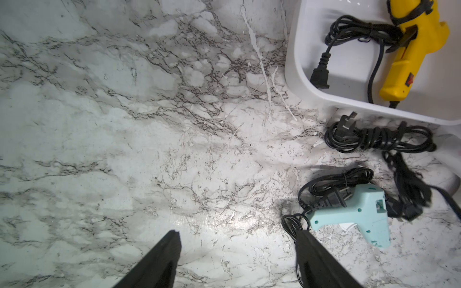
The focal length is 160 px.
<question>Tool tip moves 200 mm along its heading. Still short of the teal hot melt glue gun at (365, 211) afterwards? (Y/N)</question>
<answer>N.</answer>
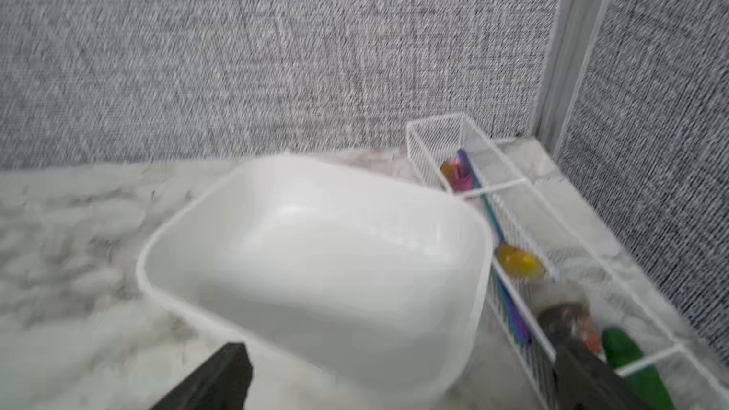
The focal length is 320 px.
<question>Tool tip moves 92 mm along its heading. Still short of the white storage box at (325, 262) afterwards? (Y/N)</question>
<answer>Y.</answer>
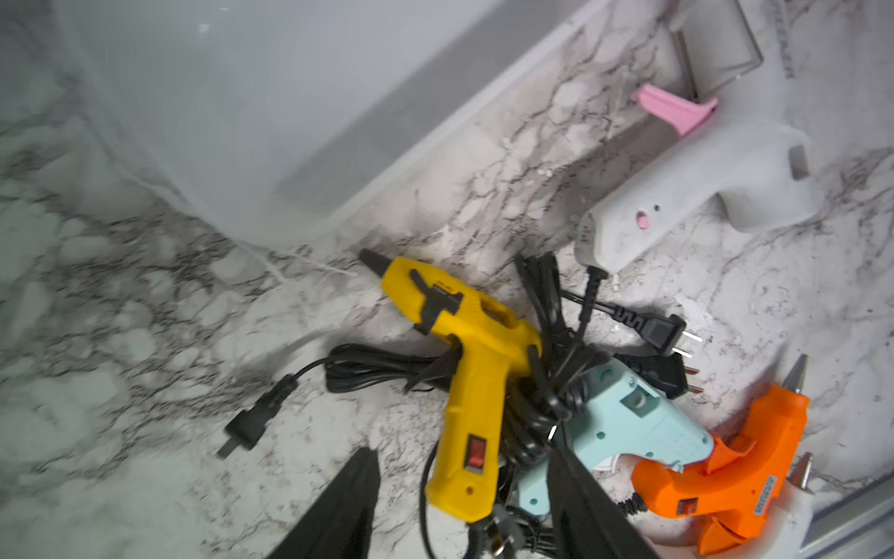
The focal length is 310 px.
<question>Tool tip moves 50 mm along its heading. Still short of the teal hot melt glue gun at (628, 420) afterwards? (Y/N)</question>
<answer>Y.</answer>
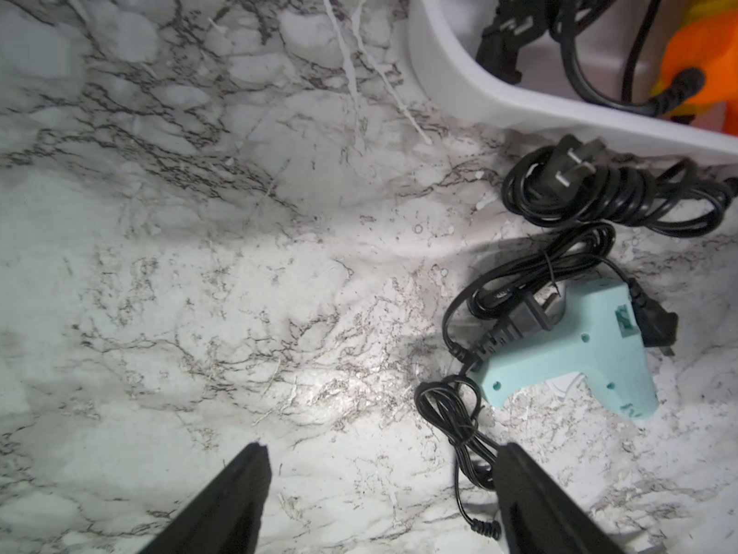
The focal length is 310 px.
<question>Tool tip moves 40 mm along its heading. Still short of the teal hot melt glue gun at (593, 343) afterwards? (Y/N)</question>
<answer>Y.</answer>
